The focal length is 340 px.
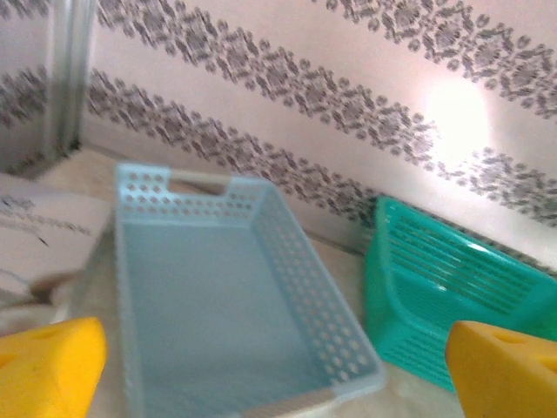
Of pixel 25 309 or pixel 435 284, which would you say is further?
pixel 435 284

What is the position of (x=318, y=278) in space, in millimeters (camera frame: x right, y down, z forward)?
(51, 73, 379)

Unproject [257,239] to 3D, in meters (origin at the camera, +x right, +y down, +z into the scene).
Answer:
(-0.022, 0.040, 0.489)

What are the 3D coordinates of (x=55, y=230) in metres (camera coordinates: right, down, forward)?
(-0.211, 0.018, 0.329)

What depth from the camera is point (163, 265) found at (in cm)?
39.7

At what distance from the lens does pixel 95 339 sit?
0.298ft

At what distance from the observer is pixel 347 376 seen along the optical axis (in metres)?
0.33

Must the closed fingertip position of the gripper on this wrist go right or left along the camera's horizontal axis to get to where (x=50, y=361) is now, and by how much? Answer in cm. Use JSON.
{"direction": "left", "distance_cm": 4.9}

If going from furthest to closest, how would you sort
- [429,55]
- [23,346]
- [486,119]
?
[486,119] → [429,55] → [23,346]

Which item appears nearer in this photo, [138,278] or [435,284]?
[138,278]

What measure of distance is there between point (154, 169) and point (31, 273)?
0.17 meters

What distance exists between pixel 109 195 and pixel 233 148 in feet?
0.64

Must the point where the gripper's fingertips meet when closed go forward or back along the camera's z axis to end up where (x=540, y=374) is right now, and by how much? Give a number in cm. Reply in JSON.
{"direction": "back", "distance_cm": 3.0}

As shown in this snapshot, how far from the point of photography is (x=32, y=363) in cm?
6.9

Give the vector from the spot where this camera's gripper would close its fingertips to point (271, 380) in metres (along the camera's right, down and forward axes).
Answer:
(-0.002, 0.133, 0.246)

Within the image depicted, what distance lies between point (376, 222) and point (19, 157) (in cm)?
50.5

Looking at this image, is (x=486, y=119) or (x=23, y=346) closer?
(x=23, y=346)

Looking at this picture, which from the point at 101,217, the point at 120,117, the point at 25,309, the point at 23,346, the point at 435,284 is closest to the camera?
the point at 23,346

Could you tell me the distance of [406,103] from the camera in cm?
48.0

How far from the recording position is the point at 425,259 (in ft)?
1.86

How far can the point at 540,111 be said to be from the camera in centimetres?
46.6

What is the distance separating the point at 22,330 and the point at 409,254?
0.52 m

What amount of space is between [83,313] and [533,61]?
1.967 feet

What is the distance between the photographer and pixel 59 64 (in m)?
0.46

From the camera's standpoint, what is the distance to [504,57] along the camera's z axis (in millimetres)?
437

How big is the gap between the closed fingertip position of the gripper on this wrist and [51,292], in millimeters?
265

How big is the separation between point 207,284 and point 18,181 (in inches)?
9.06
